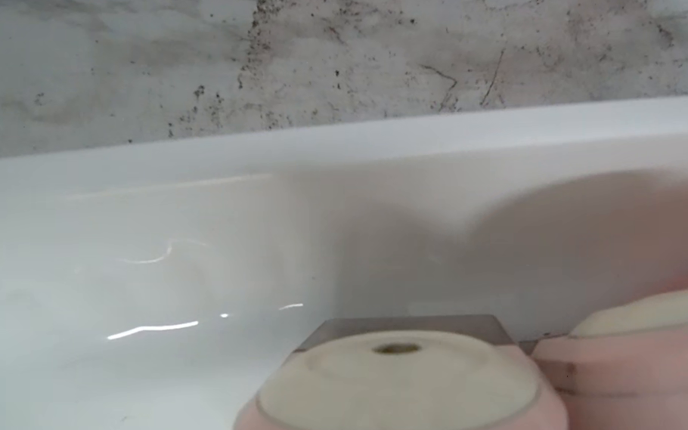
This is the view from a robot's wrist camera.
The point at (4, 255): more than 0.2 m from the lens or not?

no

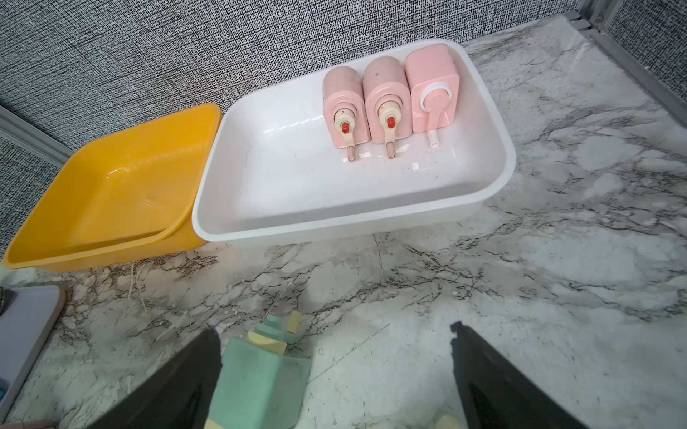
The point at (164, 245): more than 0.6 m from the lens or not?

no

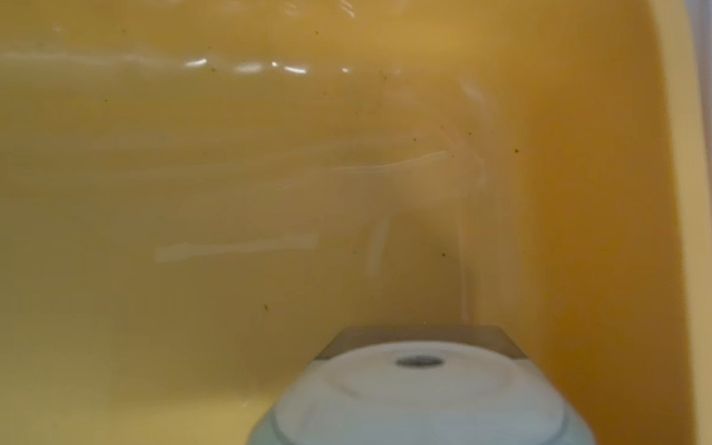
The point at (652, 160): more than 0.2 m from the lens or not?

no

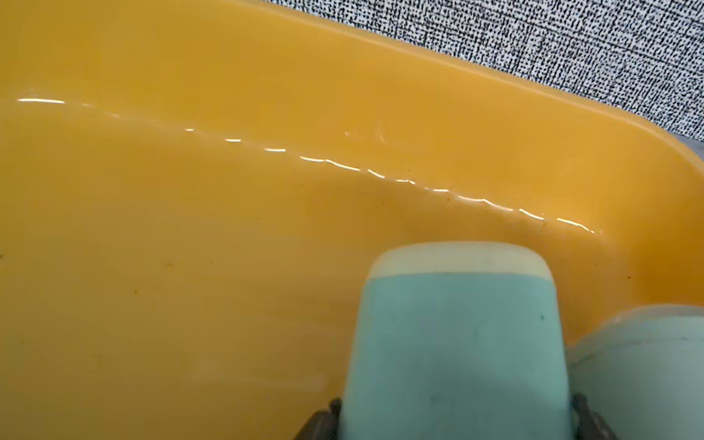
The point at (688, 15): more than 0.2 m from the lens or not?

yes

